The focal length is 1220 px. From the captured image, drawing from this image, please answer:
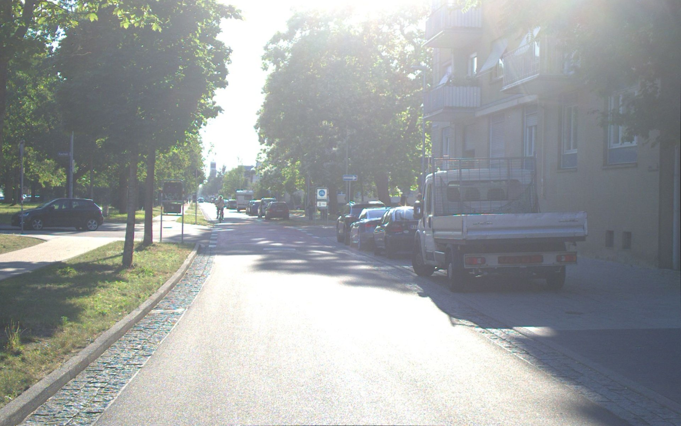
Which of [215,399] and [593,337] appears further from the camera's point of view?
[593,337]

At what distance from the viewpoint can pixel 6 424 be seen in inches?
312

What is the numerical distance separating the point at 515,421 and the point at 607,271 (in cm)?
1818

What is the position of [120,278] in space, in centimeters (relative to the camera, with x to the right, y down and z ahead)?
(-379, 121, 2117)

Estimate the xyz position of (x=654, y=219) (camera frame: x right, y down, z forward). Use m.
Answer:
(7.14, 0.25, 27.43)

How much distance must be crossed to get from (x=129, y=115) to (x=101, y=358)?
39.8 ft

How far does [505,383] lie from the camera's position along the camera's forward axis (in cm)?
1032

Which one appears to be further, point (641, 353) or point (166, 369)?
point (641, 353)

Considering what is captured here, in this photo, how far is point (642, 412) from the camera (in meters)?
9.16

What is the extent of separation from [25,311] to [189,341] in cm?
324

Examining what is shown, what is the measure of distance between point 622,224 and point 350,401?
21.7 meters

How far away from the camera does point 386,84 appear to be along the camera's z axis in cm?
7183

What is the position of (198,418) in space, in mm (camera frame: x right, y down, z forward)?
(-956, 1426, 8345)

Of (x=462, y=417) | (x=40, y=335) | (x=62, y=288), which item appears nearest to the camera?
(x=462, y=417)

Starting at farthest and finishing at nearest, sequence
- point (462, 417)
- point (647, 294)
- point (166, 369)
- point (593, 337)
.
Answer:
point (647, 294) > point (593, 337) > point (166, 369) > point (462, 417)

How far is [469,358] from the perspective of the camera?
39.5ft

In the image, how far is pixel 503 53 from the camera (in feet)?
139

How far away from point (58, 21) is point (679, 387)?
7895 millimetres

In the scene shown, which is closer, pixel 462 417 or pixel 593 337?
pixel 462 417

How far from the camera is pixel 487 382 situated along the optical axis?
10.3m

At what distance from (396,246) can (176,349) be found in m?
21.1

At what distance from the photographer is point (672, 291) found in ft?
68.4

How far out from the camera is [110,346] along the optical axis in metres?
12.5
